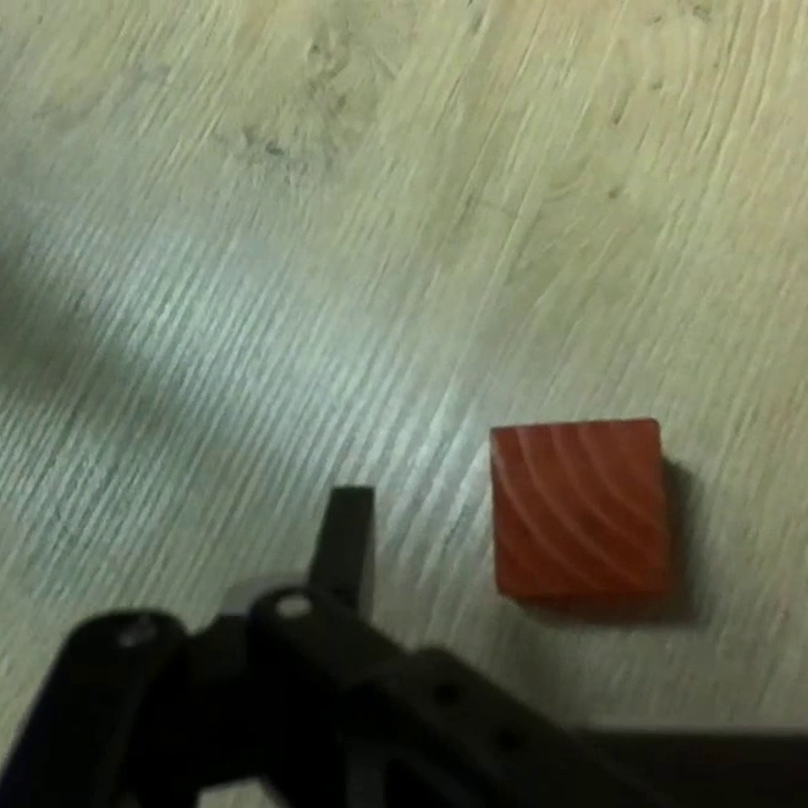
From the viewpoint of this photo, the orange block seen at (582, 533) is 212 mm away.
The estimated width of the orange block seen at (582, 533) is 41 mm.
